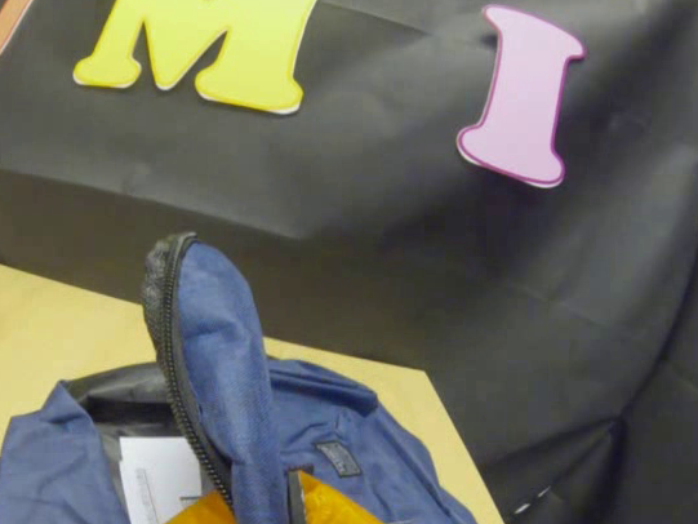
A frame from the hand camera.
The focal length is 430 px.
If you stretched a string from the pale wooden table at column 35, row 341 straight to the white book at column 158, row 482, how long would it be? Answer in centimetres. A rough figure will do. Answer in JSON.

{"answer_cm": 29}

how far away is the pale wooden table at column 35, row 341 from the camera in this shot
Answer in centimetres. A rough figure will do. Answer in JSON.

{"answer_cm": 40}

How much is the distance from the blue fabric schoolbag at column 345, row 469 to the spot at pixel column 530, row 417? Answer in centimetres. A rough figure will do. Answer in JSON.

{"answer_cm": 49}

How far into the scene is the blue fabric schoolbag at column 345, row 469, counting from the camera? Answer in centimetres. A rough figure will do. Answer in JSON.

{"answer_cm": 32}

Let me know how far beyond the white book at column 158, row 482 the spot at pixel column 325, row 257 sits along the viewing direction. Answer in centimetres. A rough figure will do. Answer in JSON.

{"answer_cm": 33}

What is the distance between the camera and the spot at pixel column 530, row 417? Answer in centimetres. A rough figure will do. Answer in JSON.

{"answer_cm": 66}

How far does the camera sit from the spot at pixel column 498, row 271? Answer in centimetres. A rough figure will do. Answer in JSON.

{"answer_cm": 61}

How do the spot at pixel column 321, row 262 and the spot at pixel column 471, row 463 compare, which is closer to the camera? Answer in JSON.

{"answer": "spot at pixel column 471, row 463"}

